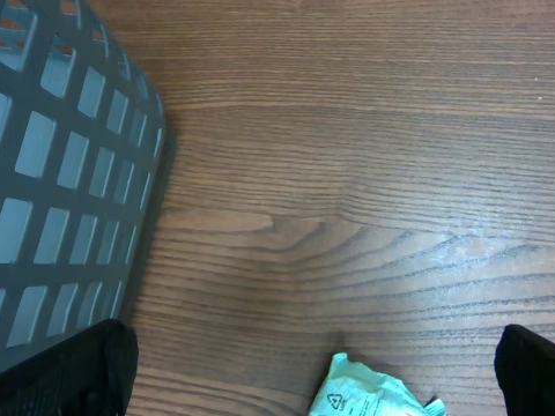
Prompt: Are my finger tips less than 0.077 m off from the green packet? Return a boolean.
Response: False

